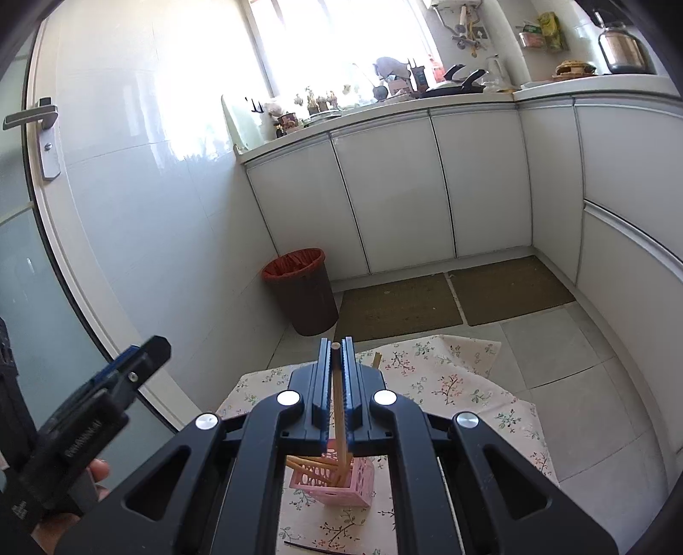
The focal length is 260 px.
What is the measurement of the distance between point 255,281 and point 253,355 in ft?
0.961

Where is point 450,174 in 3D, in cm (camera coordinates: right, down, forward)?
(45.1, -42.7, 91.5)

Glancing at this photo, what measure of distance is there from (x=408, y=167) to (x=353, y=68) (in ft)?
3.069

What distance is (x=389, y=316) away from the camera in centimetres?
103.3

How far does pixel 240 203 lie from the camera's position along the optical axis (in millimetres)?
983

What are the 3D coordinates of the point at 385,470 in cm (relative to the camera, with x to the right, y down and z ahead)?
(6.9, 26.8, 30.1)

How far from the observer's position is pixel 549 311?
2.394 ft

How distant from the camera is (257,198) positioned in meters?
1.097

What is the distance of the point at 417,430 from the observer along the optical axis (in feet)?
0.205

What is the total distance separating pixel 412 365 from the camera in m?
0.452

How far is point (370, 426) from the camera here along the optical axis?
0.230ft

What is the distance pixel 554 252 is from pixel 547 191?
250mm

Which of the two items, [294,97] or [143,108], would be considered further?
[294,97]

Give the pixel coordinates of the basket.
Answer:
(337, 483)

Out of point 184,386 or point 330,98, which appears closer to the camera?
point 184,386

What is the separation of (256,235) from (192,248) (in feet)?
1.269

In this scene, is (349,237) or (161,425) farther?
(349,237)

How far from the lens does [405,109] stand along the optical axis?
80.9 centimetres
